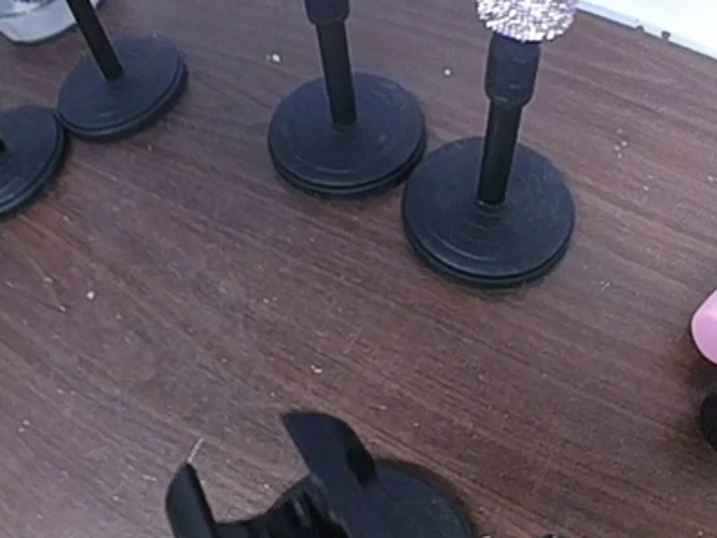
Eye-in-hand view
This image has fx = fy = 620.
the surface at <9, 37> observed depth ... 52 cm
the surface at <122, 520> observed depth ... 30 cm
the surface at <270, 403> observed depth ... 33 cm
